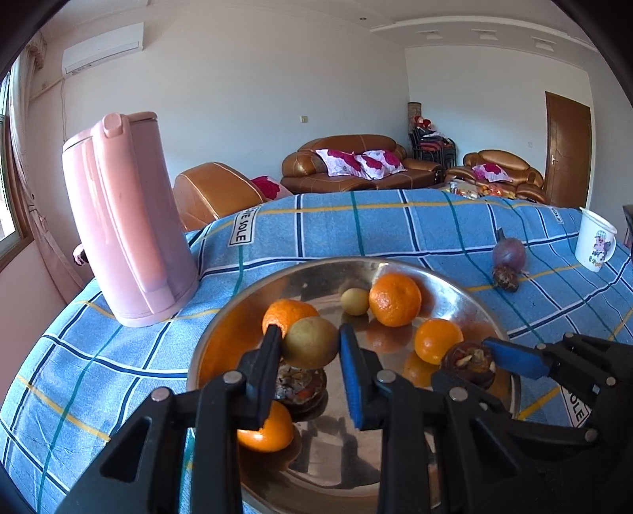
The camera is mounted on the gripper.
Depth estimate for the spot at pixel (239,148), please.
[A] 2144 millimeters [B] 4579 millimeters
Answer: [A]
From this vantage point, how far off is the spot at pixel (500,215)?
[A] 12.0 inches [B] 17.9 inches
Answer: [A]
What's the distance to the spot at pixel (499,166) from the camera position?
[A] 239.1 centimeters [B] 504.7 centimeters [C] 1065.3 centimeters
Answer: [A]
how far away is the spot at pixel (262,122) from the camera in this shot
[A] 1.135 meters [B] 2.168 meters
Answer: [B]
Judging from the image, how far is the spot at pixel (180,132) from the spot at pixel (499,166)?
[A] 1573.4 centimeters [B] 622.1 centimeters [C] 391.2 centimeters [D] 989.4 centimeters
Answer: [C]
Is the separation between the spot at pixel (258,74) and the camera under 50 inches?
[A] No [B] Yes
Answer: [A]
